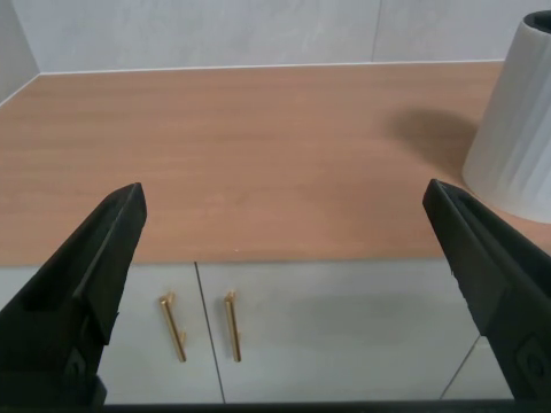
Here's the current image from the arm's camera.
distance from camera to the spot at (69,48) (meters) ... 0.840
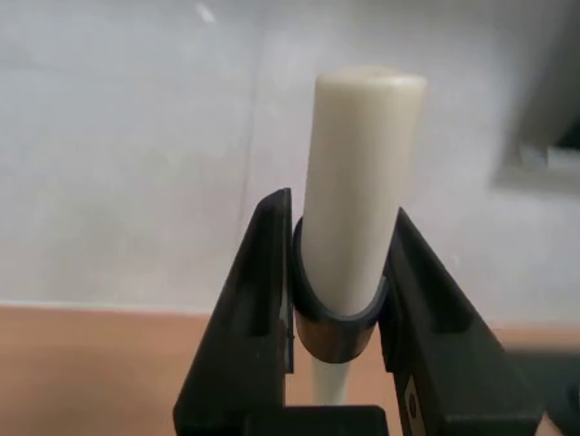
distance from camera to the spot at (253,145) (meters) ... 0.497
